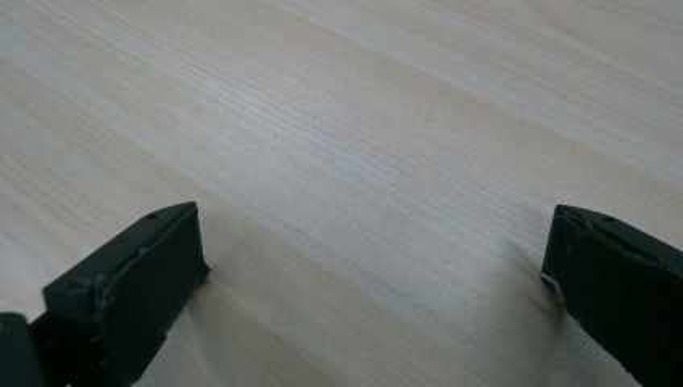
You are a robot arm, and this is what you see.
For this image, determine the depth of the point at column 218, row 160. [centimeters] Close to 11.6 centimeters.
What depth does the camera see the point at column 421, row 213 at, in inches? About 4.2 inches from the camera.
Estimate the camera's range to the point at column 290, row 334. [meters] Its depth is about 0.093 meters.
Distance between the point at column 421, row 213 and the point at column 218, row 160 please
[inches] approx 2.7 inches
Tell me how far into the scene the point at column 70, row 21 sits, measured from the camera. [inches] Close to 5.8 inches.
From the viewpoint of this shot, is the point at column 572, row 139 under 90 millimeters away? No.
